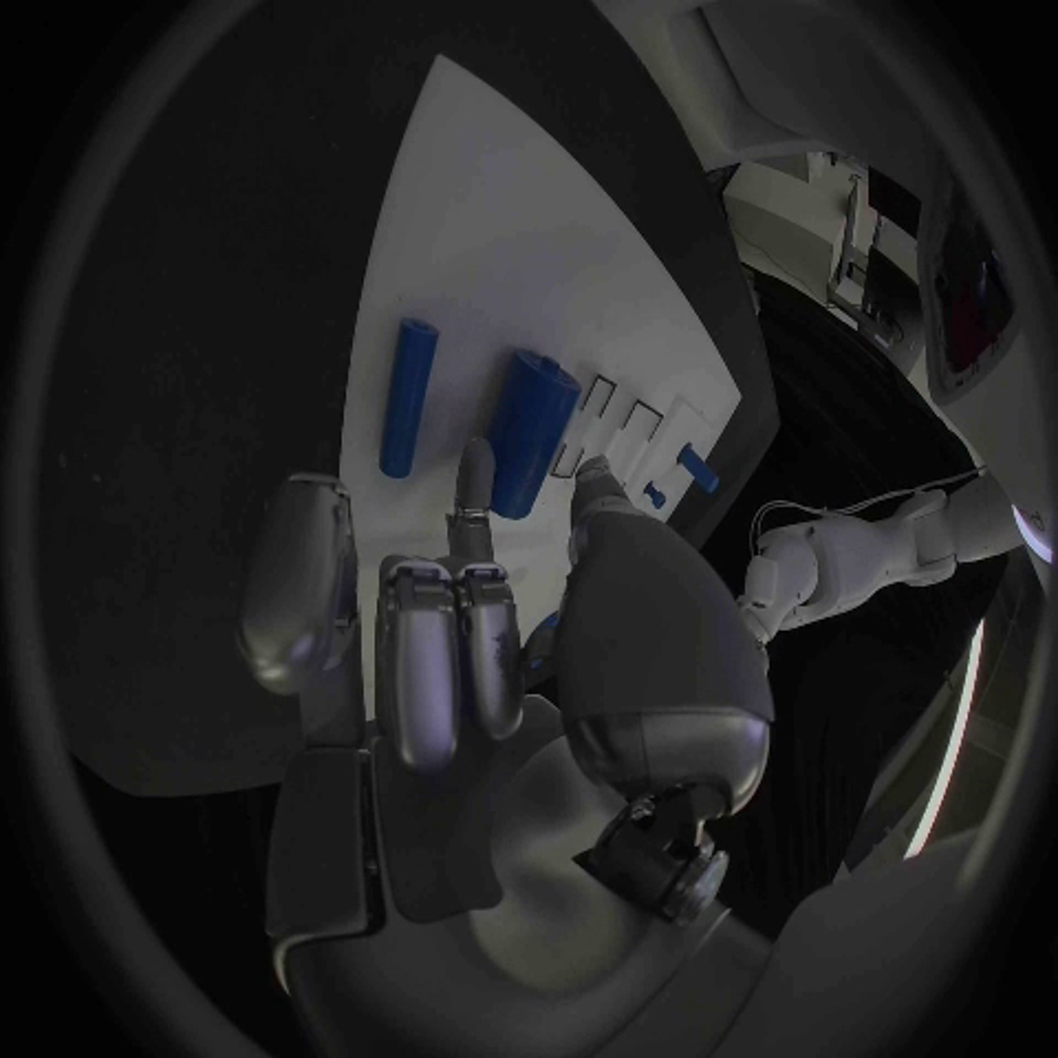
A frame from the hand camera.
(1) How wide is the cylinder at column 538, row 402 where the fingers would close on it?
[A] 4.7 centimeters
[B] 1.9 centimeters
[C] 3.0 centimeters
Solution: [C] 3.0 centimeters
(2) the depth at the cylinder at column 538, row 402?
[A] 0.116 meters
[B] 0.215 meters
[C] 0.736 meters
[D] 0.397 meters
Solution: [A] 0.116 meters
